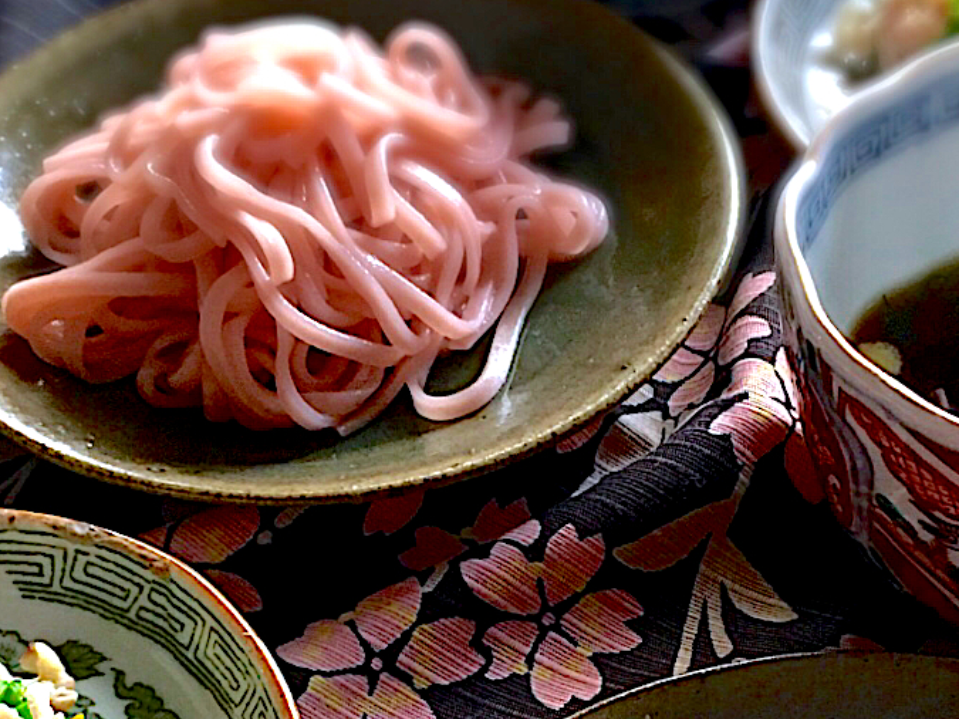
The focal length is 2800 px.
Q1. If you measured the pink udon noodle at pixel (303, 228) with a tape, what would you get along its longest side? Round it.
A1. 13 centimeters

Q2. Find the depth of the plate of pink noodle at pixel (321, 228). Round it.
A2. 60 centimeters

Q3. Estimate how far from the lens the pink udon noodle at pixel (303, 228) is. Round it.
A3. 60 centimeters

